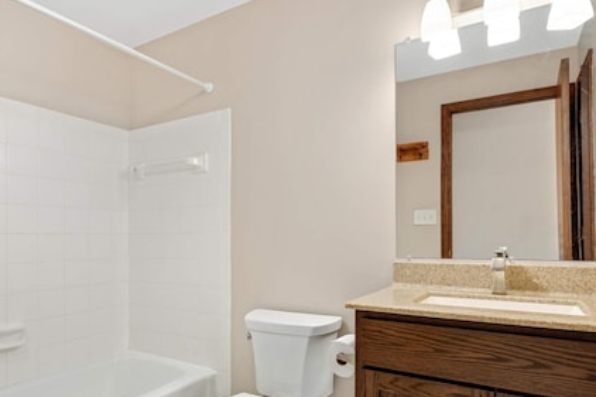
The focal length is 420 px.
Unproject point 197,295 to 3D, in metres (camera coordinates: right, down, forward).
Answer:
(-0.58, 0.56, 2.32)

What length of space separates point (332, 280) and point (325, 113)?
0.79 metres

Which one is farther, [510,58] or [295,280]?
[295,280]

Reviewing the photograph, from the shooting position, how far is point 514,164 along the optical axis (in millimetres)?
1705

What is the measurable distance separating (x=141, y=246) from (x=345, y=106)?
1499 millimetres

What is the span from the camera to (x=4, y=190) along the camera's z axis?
78.6 inches

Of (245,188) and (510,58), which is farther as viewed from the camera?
(245,188)

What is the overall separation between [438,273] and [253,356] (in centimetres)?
102

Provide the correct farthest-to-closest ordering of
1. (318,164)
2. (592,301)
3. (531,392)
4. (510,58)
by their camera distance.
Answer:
(318,164) > (510,58) > (592,301) > (531,392)

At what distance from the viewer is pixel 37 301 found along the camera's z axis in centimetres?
208

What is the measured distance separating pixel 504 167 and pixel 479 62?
43 cm

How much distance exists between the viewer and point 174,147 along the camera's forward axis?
8.15ft

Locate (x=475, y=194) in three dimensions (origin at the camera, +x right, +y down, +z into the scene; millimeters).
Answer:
(703, -11, 1747)

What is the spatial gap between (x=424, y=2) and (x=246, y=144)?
1029 millimetres

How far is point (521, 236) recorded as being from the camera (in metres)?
1.65

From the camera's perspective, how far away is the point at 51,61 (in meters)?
2.31

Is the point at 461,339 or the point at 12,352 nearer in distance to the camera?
the point at 461,339

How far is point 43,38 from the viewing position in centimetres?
228

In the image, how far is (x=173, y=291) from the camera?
7.86 ft

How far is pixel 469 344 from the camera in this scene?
1.18 metres

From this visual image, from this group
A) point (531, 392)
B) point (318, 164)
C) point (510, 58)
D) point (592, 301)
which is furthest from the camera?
point (318, 164)

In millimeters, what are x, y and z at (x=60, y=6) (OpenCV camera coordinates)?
(-1282, -1026, 2244)

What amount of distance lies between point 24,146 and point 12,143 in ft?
0.21
